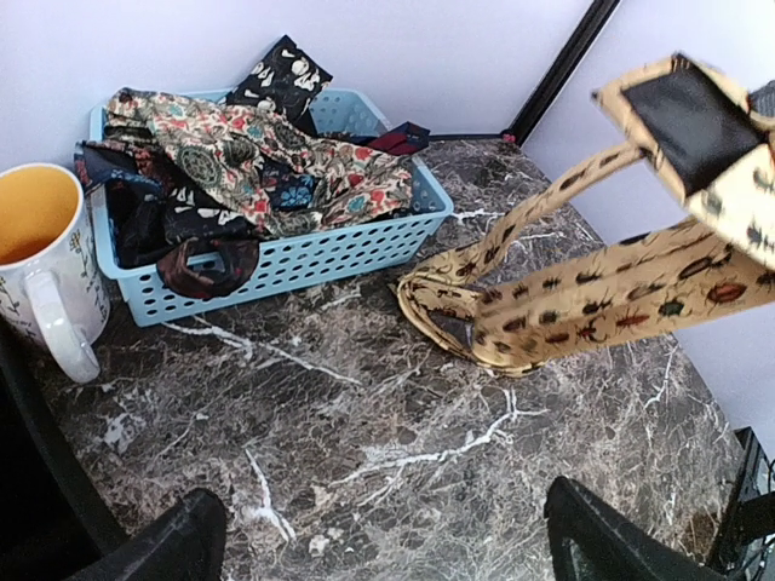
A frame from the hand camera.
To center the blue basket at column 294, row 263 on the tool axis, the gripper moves 68mm to the left and 22mm down.
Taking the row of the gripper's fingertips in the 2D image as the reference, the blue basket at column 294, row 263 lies above it.
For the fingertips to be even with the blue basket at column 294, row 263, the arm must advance 237mm.
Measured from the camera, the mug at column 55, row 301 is 173mm away.
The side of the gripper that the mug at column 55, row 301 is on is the left.
